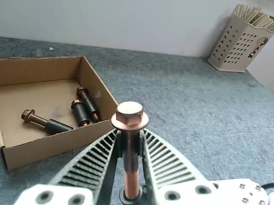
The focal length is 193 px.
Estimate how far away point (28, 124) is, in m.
0.275
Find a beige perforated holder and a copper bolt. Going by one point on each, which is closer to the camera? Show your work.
Beige perforated holder: at (240, 40), depth ≈ 57.5 cm
Copper bolt: at (129, 147), depth ≈ 11.2 cm
Depths: 11.2 < 57.5
Closer to the camera: copper bolt
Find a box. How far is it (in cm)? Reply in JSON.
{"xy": [51, 143], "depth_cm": 23.1}
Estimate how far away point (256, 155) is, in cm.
38.5
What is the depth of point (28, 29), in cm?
41.5
